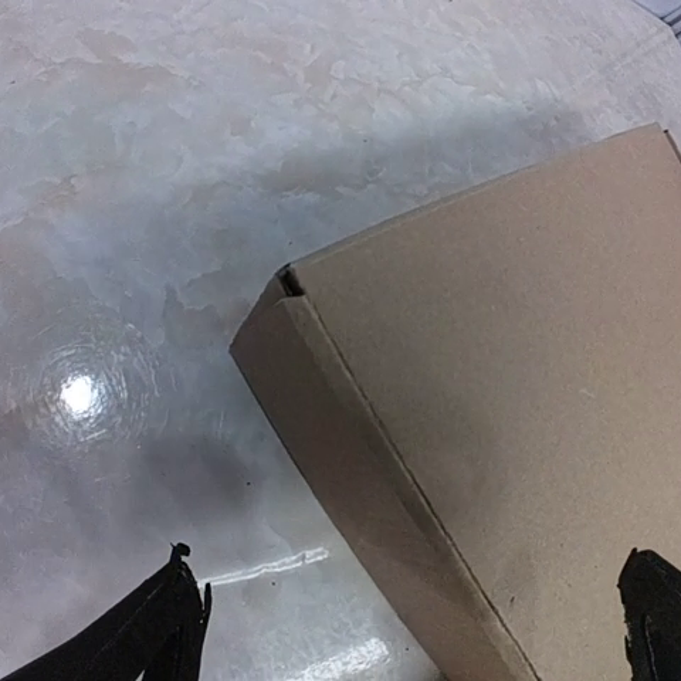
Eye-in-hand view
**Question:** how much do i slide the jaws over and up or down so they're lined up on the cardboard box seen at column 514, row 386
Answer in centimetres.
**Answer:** right: 3.1 cm; up: 1.3 cm

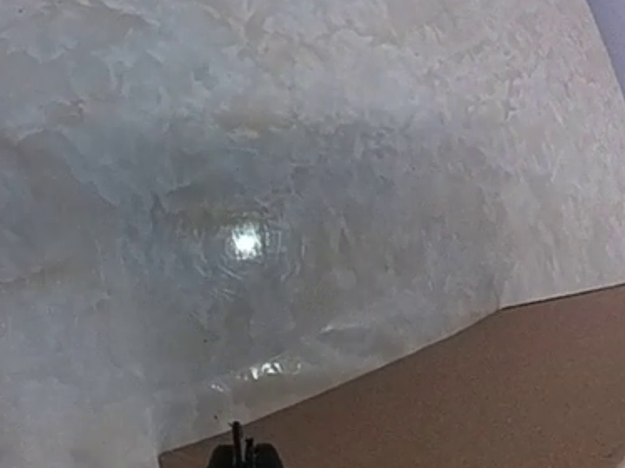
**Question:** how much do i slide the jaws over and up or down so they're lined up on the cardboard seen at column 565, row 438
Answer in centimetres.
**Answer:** right: 8.8 cm; down: 3.5 cm

